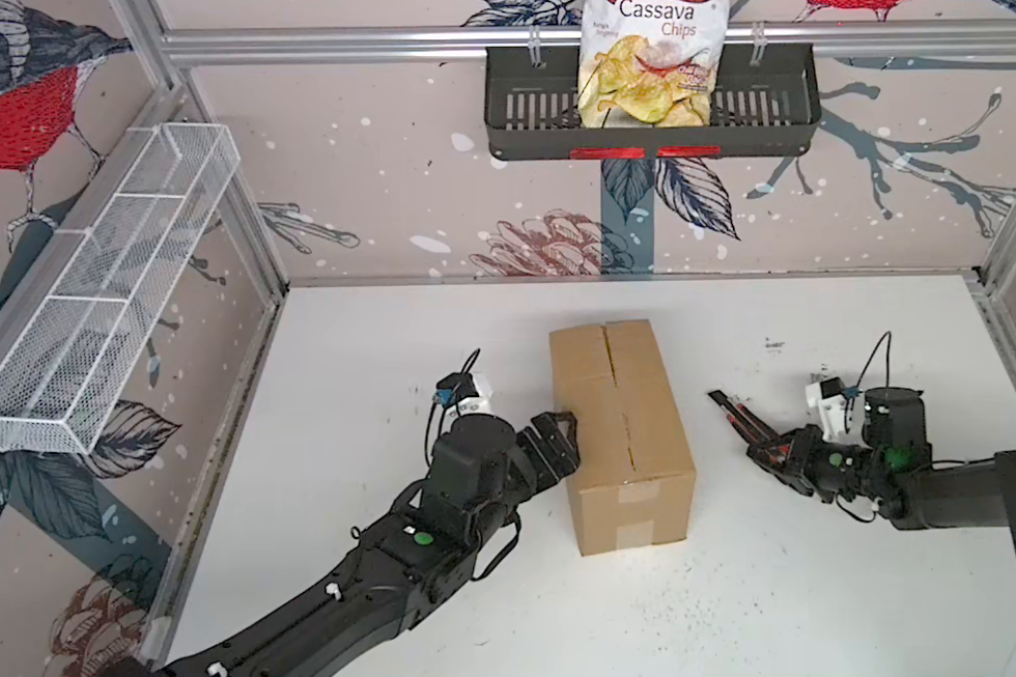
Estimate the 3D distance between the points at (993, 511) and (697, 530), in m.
0.393
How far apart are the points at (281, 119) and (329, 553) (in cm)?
59.8
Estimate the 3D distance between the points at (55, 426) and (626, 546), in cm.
59.7
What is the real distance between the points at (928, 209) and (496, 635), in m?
0.905
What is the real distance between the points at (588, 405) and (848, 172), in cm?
57.4
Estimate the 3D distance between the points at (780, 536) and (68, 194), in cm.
91.4
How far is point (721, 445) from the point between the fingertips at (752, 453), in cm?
6.1
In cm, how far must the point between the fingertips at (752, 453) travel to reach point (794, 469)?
10.6
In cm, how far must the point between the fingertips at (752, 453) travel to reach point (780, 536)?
10.8
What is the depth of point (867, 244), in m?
1.227
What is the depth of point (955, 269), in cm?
127.8
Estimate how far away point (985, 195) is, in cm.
116.8
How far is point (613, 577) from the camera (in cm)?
91.0
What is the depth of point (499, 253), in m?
1.248
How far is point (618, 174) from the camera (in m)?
1.141
